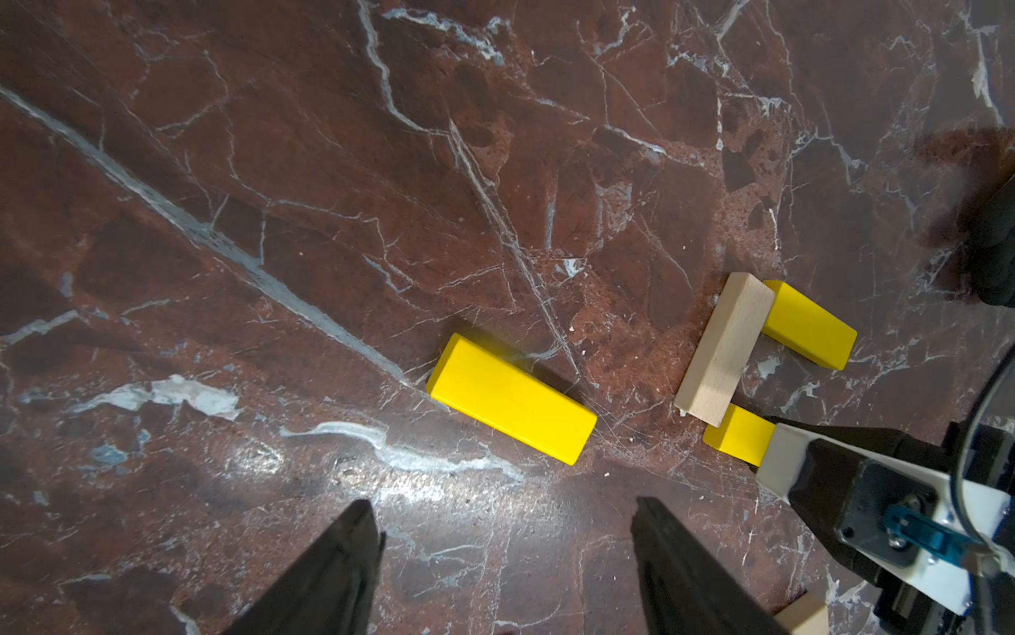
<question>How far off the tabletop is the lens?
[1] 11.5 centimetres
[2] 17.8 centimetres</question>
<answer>[2] 17.8 centimetres</answer>
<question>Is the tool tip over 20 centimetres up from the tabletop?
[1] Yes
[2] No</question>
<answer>[2] No</answer>
